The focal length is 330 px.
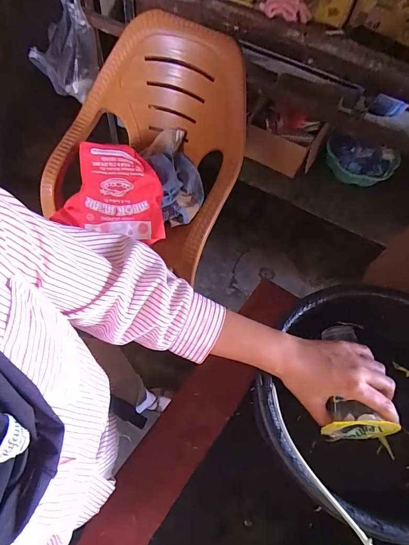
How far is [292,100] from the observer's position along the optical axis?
3.943ft

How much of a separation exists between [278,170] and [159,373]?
0.908m

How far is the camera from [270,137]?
1235 millimetres

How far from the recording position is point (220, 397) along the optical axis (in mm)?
557

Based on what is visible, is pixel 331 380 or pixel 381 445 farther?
pixel 381 445

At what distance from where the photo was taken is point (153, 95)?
1127 mm

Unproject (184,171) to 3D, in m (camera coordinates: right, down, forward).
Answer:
(-0.073, -0.337, 1.152)

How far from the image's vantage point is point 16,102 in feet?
4.285

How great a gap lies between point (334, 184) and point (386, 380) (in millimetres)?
1121

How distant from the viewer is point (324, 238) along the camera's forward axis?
1.377 metres

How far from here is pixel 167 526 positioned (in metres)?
0.481

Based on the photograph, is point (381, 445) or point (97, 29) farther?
point (97, 29)

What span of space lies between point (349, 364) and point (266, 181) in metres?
1.108

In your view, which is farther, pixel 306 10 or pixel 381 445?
pixel 306 10

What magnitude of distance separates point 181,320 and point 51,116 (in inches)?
53.71

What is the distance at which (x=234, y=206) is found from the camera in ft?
4.641

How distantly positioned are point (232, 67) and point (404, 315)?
0.895 meters

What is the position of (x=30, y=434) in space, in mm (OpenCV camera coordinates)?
(-113, 106, 197)

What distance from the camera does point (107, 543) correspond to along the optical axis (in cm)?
44.4

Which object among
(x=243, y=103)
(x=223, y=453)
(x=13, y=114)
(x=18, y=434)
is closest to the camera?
(x=18, y=434)

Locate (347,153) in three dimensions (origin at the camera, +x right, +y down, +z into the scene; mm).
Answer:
(510, -424, 1285)

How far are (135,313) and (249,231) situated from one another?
45.48 inches

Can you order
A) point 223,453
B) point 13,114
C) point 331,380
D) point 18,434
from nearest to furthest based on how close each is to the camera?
point 18,434 < point 331,380 < point 223,453 < point 13,114
